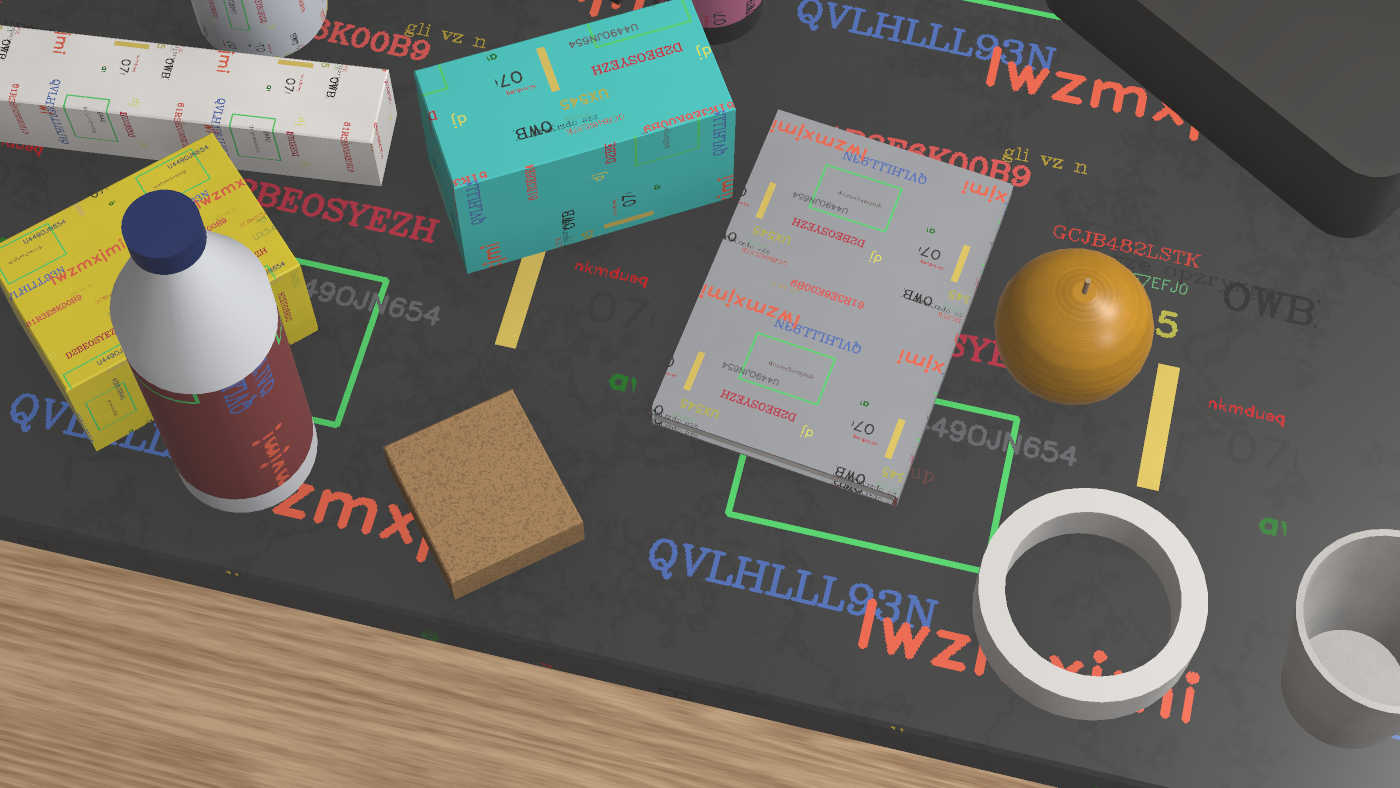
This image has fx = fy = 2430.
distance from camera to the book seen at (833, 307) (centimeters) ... 112.3
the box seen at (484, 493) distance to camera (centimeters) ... 107.0
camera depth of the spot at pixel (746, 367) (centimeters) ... 110.9
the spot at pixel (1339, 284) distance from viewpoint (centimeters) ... 114.3
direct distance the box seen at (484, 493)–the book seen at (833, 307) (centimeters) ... 18.5
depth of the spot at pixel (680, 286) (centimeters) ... 114.0
